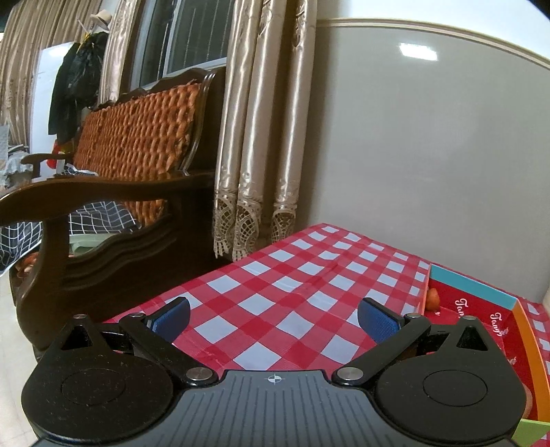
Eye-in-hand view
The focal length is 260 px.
Query: Distance of the surface at (239, 84) from the lens (centimetres)?
Result: Approximately 52cm.
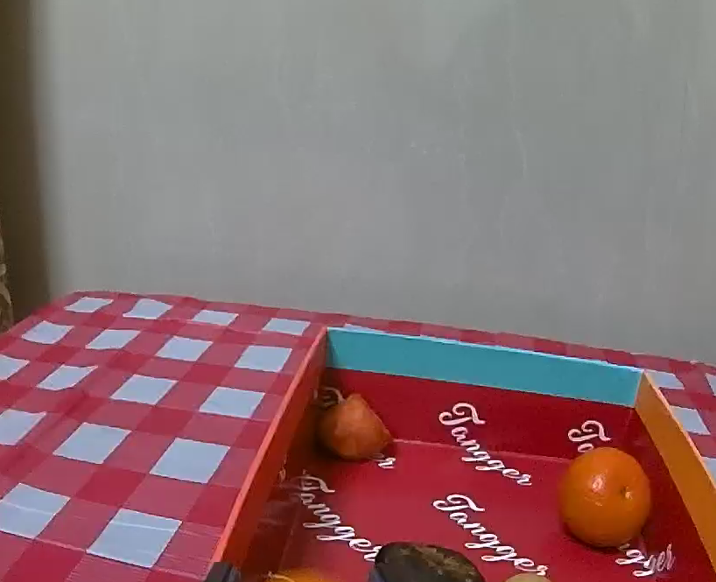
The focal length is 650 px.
Query: Distance of the surface at (114, 452) from the lens (centimetres)?
Result: Approximately 30cm.
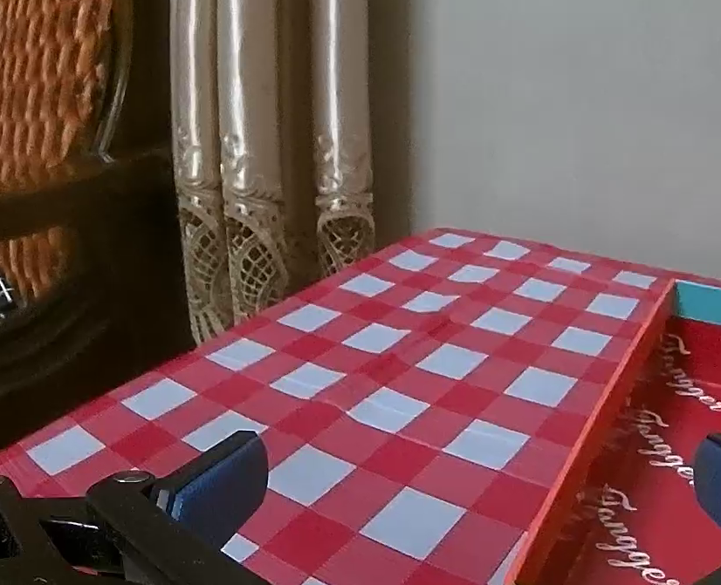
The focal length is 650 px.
Query: Distance of the surface at (14, 256) from the lens (centimetres)?
Result: Approximately 81cm.
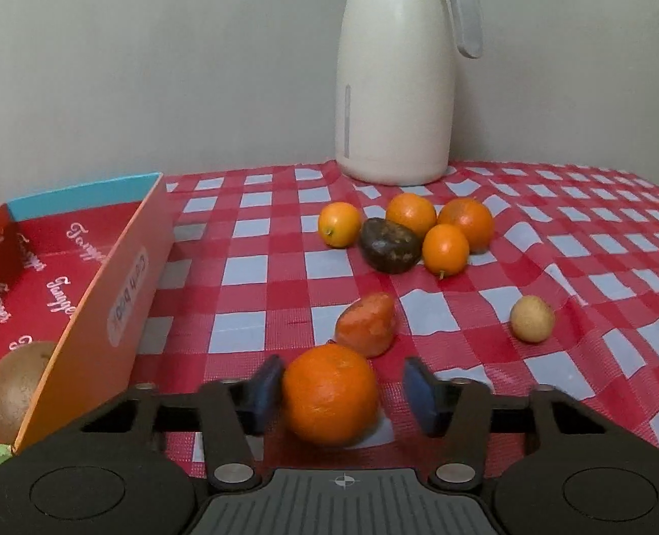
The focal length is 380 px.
Query: Distance of the surface at (525, 337) from the lens (centimetres)?
Result: Approximately 18cm.
